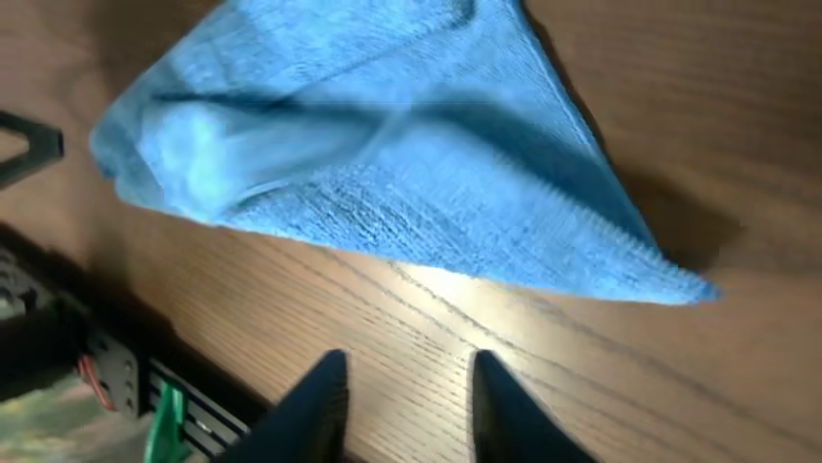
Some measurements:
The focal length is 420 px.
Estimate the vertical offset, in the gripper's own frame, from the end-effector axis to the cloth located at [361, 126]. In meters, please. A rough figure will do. up 0.03 meters
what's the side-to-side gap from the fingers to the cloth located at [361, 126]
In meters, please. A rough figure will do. left 0.02 meters
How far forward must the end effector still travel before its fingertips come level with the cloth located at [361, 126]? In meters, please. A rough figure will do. 0.13 meters
